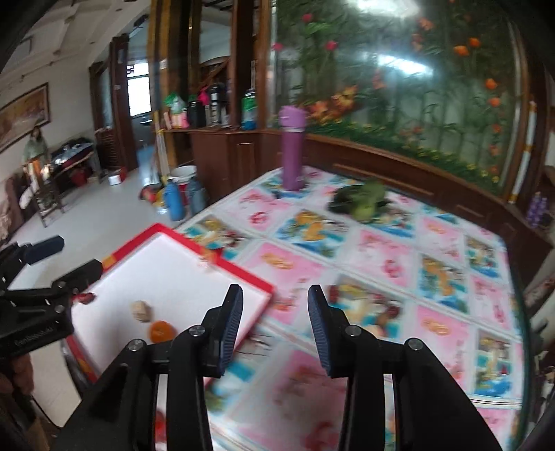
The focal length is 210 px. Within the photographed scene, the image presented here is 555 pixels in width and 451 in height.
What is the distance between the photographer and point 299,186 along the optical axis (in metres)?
0.565

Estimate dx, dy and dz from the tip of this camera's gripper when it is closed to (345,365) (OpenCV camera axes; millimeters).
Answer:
(24, 10, -67)

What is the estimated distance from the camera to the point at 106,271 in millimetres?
278

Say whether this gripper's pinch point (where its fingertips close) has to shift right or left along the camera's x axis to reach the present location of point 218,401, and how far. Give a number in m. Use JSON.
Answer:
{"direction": "left", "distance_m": 0.062}

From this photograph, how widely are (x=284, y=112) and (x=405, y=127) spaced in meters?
0.989

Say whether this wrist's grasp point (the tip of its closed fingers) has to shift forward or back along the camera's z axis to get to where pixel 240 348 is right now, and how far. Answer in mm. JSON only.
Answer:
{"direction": "forward", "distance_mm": 101}

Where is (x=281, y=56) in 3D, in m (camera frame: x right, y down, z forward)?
(0.045, -1.196, 1.064)

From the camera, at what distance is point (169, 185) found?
5.089ft

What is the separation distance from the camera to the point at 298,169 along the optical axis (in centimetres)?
53.6

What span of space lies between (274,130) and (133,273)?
133.9cm

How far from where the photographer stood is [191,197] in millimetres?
1616

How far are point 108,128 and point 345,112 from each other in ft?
12.765

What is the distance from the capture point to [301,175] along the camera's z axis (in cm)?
55.1

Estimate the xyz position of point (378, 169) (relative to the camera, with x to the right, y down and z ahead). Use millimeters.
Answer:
(610, -387, 1117)

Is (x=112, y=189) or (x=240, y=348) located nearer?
(x=240, y=348)

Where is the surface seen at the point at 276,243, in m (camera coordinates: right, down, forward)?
(0.003, 0.016, 0.389)

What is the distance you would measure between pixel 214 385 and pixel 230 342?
0.554ft

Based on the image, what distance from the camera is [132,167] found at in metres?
2.866

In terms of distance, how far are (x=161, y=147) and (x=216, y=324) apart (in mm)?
2188

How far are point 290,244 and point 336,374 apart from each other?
1.070 ft

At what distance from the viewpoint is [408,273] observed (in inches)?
12.90

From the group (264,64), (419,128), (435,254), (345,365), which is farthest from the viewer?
(264,64)

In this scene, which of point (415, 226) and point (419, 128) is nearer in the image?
point (415, 226)

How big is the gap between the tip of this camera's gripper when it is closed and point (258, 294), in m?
0.174

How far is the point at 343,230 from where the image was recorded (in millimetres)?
424

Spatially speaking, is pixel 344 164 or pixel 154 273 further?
pixel 344 164

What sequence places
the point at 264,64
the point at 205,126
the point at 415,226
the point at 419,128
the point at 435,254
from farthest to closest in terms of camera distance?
the point at 205,126, the point at 264,64, the point at 419,128, the point at 415,226, the point at 435,254
